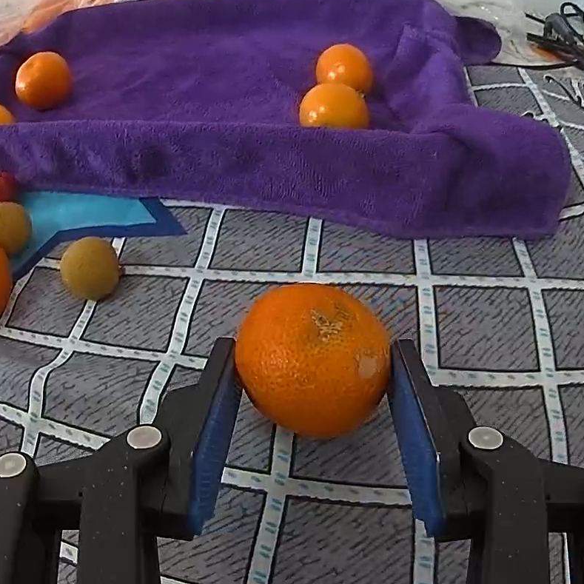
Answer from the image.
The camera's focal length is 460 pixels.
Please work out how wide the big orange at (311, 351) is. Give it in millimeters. 38 millimeters
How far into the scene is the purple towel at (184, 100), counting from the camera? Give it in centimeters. 26.2 centimeters
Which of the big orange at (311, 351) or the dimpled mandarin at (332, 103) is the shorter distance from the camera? the big orange
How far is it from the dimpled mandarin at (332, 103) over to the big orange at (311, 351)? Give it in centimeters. 13.3 centimeters
